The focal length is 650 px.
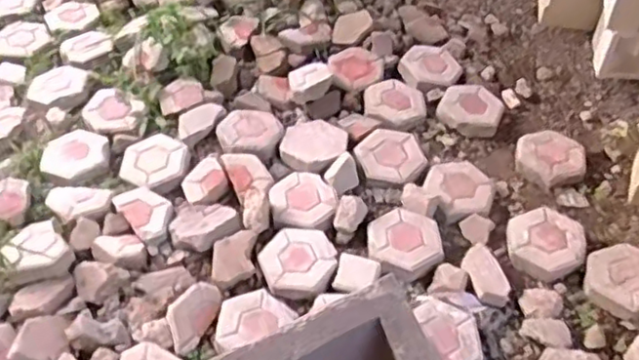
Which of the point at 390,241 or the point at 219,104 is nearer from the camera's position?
the point at 390,241

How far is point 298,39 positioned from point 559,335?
1354mm

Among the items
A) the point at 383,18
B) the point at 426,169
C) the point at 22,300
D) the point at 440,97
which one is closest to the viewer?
the point at 22,300

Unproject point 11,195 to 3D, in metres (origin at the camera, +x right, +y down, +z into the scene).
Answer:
(-0.917, 0.046, 1.893)

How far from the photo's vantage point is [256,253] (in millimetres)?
1809

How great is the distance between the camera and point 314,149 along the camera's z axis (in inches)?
79.22

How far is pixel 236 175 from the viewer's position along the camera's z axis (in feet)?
6.368

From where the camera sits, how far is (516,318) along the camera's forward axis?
1685 mm

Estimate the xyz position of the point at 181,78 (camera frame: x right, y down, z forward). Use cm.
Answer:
(-47.0, -34.6, 219.8)

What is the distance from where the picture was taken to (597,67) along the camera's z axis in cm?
231.6

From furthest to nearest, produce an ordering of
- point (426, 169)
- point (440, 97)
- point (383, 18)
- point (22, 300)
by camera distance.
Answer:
point (383, 18), point (440, 97), point (426, 169), point (22, 300)

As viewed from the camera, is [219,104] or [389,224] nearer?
[389,224]

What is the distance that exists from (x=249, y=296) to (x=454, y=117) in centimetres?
94.1

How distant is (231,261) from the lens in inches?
70.08

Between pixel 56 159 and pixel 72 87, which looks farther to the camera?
pixel 72 87

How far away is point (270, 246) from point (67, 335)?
0.572 metres

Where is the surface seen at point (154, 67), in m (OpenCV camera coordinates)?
(-0.571, -0.388, 2.226)

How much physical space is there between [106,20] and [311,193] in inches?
45.69

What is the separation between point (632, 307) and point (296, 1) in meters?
1.567

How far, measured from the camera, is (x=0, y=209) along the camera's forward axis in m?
1.858

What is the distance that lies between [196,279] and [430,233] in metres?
0.658

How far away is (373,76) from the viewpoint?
2288mm

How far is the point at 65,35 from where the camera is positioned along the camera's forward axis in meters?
2.407
